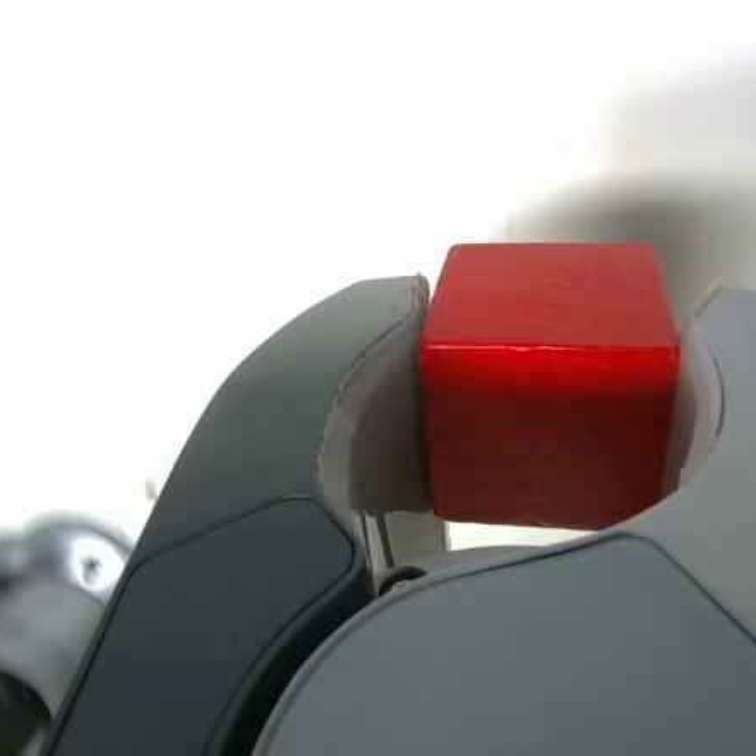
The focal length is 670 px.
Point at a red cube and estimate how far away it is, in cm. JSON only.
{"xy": [552, 381], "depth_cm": 10.3}
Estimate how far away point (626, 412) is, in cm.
10.4
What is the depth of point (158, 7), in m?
0.245
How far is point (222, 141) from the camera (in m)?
0.263
